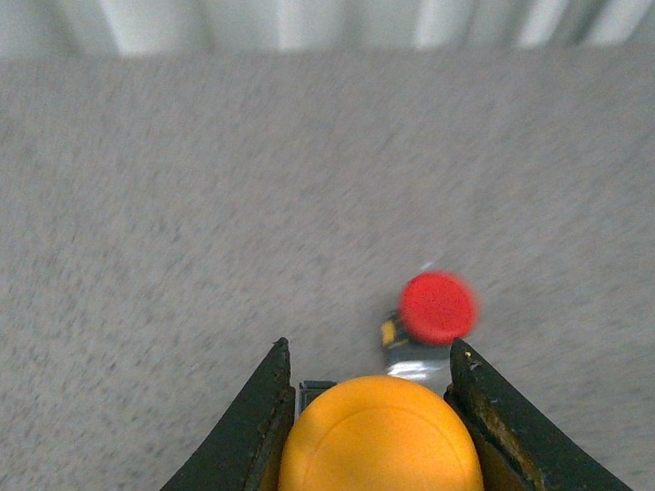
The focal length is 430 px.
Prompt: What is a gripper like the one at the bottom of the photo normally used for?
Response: It is used for grasping and moving objects.

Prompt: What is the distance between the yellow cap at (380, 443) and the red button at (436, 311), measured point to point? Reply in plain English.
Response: Roughly 0.142 m.

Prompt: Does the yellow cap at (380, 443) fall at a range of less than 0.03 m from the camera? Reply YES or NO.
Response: NO

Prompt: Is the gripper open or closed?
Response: The gripper is open, with a gap between its two black fingers.

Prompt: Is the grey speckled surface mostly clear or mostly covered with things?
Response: Mostly clear

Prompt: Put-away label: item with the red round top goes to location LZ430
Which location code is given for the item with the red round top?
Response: The location code given is LZ430.

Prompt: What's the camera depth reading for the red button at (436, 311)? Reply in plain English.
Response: Roughly 0.209 m from the viewpoint.

